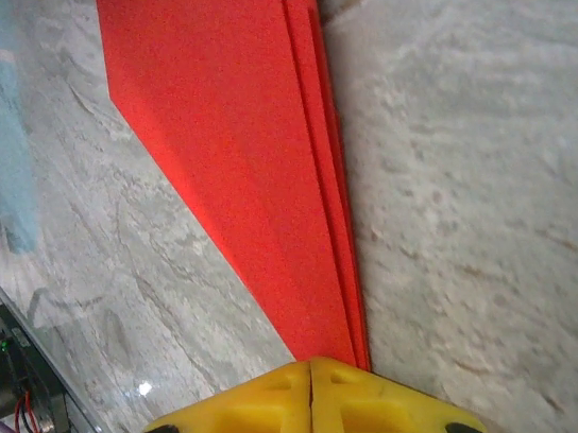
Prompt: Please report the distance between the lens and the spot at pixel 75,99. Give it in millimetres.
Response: 176

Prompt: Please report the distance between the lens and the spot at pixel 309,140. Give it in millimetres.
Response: 80

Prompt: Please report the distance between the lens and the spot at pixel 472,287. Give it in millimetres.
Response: 64

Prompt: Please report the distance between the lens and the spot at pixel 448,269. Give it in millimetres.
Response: 66

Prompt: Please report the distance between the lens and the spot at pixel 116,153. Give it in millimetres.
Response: 156

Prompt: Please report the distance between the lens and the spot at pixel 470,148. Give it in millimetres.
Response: 60

